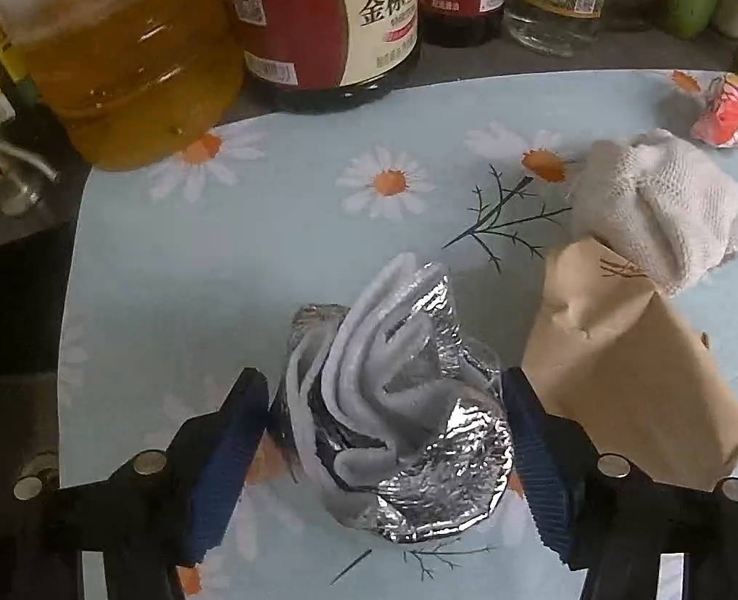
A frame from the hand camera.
(1) Estimate the camera's range to the bench at (312, 231). Round it.
Solution: Estimated at 19 cm.
(2) Estimate the camera's range to the foil wrapper at (406, 419). Round it.
Solution: Estimated at 8 cm.
(3) Estimate the camera's range to the spot at (370, 326). Round it.
Solution: Estimated at 8 cm.
(4) Estimate the camera's range to the spot at (707, 313). Round it.
Solution: Estimated at 16 cm.
(5) Estimate the camera's range to the spot at (672, 376). Round it.
Solution: Estimated at 10 cm.
(6) Estimate the camera's range to the spot at (458, 104). Round it.
Solution: Estimated at 21 cm.
(7) I need to know: is the spot at (131, 67) nearer the camera than the spot at (641, 173) is?
Solution: nope
